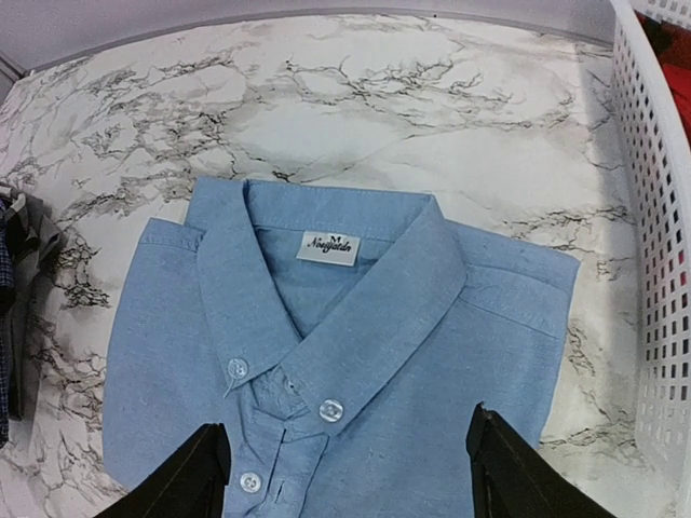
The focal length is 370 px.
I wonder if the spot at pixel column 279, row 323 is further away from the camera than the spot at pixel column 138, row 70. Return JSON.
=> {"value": false}
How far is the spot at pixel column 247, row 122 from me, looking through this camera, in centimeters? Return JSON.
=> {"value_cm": 29.2}
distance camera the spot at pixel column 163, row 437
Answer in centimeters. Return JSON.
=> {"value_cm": 18.8}
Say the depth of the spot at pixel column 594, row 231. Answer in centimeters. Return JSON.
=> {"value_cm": 20.8}
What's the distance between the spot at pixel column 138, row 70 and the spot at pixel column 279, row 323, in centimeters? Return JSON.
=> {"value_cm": 36.8}
